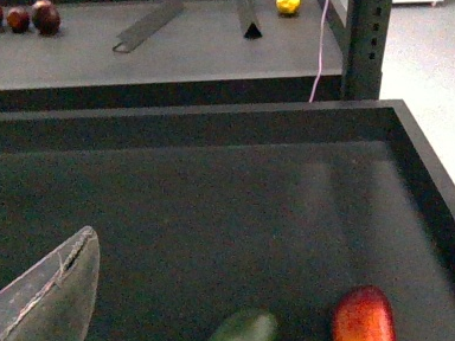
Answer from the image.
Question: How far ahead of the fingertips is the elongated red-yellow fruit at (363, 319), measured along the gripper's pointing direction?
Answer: Roughly 9.8 inches.

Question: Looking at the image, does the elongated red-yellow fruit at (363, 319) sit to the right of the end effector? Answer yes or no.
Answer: Yes.

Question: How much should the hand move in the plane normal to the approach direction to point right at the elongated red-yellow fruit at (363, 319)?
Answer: 4.0 inches right, then 12.9 inches down.

